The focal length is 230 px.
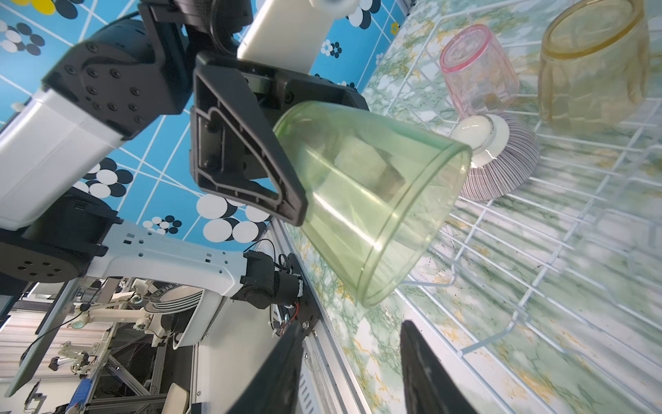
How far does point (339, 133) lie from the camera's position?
0.101 m

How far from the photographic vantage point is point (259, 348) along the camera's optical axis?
0.558 m

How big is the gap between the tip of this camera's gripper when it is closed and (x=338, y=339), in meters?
0.360

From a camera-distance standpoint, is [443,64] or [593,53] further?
[443,64]

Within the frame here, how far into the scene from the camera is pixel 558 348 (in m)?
0.221

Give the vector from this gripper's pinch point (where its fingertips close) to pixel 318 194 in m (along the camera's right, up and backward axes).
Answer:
(-0.012, 0.053, -0.003)

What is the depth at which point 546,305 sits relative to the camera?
23.8 cm

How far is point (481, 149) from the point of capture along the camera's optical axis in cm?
26.3

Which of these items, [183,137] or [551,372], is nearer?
[551,372]

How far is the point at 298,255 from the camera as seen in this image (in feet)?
1.920

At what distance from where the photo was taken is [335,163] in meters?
0.095

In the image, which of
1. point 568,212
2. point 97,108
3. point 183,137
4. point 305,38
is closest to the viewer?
point 305,38

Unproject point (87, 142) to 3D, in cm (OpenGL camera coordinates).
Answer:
(-22.3, 4.6, -19.6)

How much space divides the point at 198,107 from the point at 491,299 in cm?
32.6

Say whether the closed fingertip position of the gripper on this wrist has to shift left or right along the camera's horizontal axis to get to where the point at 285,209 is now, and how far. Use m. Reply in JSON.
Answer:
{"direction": "left", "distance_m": 0.030}

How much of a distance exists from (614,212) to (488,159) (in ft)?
0.402

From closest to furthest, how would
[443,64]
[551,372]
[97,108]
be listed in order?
[97,108] → [551,372] → [443,64]

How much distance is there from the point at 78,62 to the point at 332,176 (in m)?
0.208

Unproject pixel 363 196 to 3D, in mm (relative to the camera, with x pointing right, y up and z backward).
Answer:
(5, 2, -85)

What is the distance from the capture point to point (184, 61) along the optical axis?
0.609 feet

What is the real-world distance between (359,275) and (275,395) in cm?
4.2

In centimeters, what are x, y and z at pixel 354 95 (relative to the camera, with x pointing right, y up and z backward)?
(0.4, 7.7, -18.0)

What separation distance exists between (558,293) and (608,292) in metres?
0.036

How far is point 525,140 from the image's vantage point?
0.839ft

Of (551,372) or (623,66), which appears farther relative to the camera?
(551,372)

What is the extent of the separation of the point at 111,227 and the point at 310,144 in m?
0.384

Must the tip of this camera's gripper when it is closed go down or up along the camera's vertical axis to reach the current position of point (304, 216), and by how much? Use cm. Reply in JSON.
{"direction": "up", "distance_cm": 4.4}
